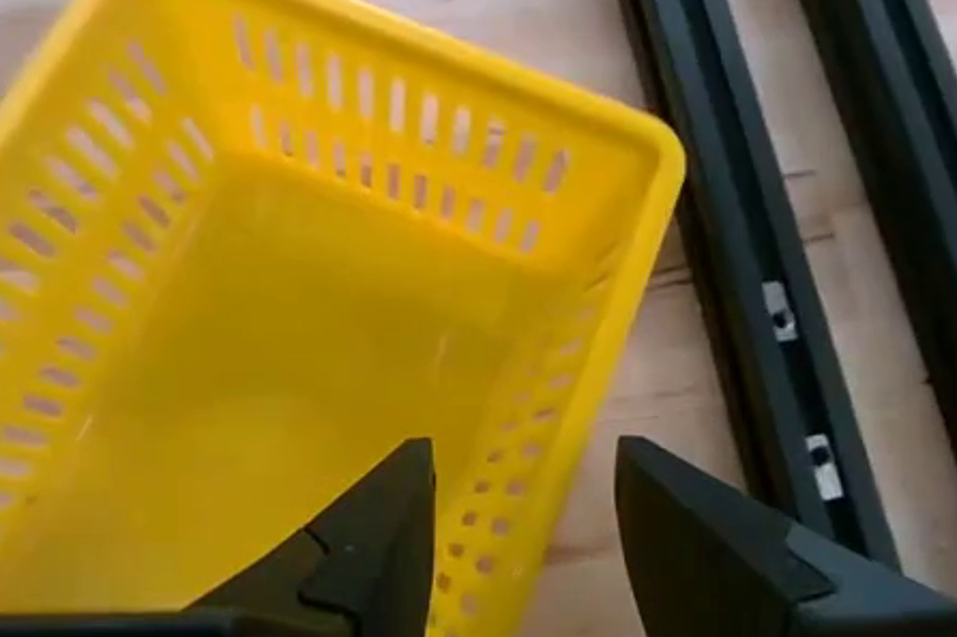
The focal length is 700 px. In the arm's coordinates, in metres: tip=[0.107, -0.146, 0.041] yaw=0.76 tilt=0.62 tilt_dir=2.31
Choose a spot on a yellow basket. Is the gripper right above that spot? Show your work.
Yellow basket: pixel (277, 249)
Spot straight below the gripper: (532, 467)
Error right in the picture ≈ -0.060 m
Error up in the picture ≈ 0.062 m
Picture right, in the arm's axes = (cos(yaw), sin(yaw)) = (cos(0.76), sin(0.76)) = (0.725, 0.689)
Picture up, in the arm's axes = (-sin(yaw), cos(yaw)) = (-0.689, 0.725)
Move = error right * picture right + error up * picture up = -0.060 * (0.725, 0.689) + 0.062 * (-0.689, 0.725) = (-0.086, 0.004) m
Goal = tip + move = (0.107, -0.146) + (-0.086, 0.004) = (0.021, -0.142) m
Length of the move = sqrt((-0.086)^2 + 0.004^2) = 0.086 m
Lined up (within 0.02 m)? 0.086 >= 0.02, so no
